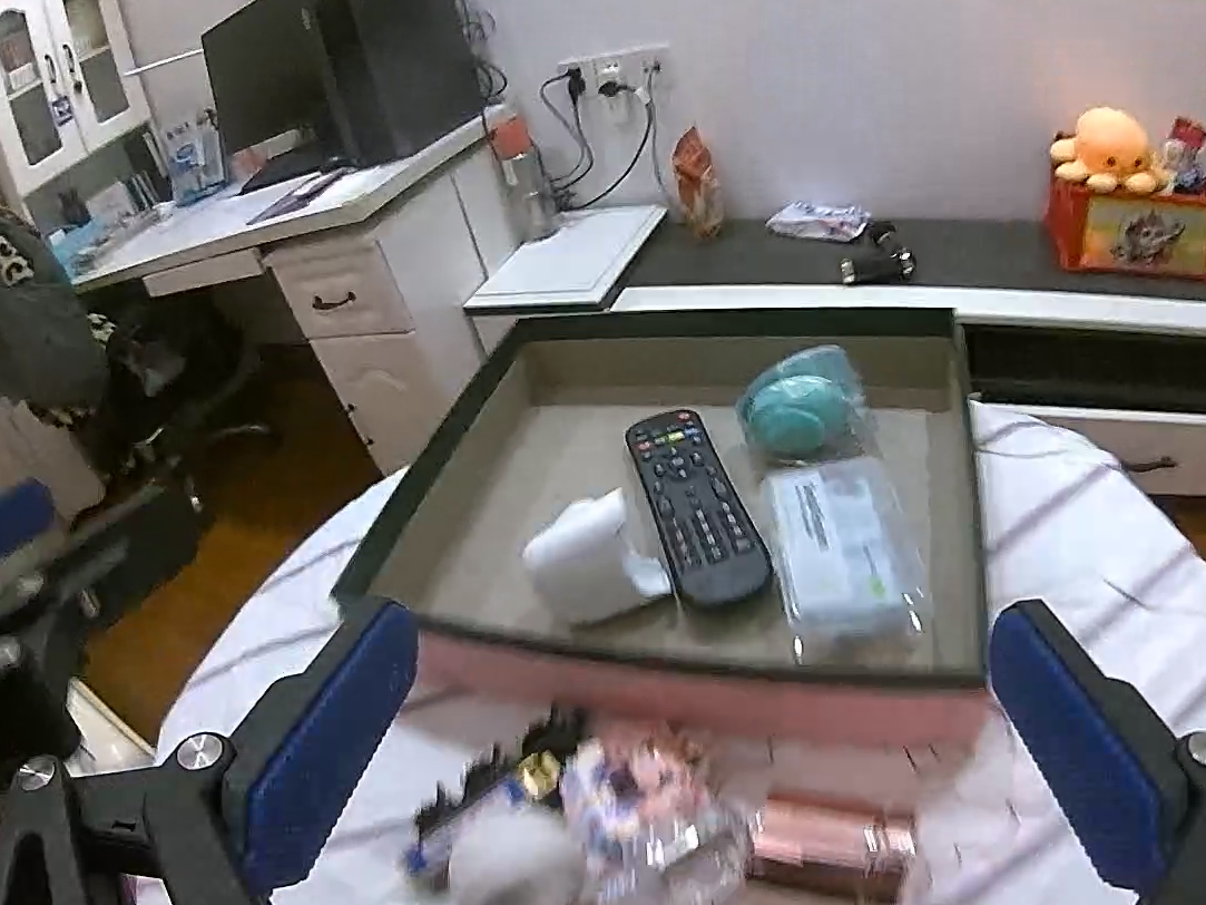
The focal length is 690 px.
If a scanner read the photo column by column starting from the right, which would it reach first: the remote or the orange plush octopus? The orange plush octopus
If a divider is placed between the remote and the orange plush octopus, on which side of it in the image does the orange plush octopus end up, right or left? Right
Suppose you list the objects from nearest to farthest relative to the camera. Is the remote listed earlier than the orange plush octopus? Yes
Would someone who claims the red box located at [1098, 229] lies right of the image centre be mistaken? No
